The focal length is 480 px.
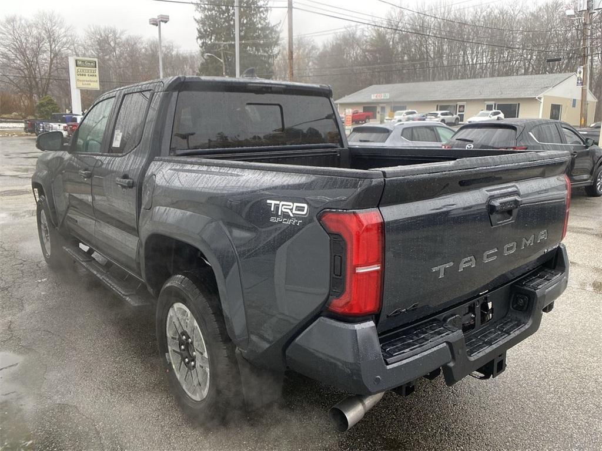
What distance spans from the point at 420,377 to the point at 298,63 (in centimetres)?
6777

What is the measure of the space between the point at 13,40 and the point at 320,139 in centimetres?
6756

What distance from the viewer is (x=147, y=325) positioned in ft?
14.2

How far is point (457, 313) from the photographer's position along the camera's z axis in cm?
243

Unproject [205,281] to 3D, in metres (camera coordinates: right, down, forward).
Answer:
(-0.55, 0.32, 2.75)

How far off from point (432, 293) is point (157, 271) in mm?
1938

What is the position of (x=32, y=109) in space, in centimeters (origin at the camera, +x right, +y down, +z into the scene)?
(-3039, -1312, 5388)

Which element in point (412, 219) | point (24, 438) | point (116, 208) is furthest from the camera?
point (116, 208)

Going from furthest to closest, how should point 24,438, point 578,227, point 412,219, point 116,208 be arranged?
point 578,227 > point 116,208 > point 24,438 > point 412,219

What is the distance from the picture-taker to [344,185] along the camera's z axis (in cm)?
191

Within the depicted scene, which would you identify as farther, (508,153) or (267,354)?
(508,153)

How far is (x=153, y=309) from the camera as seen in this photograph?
439 cm

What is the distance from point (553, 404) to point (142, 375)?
2802 mm

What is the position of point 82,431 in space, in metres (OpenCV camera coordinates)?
(-1.28, 1.21, 2.80)

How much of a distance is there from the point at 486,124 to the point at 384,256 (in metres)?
8.34

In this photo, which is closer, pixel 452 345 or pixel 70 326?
pixel 452 345

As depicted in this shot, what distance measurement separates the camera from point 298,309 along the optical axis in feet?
6.84

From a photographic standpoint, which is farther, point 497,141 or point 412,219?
point 497,141

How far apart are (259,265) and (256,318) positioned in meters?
0.27

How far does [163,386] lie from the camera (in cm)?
331

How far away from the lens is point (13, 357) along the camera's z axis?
147 inches

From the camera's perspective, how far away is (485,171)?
91.8 inches

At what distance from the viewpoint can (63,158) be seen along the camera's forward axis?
193 inches
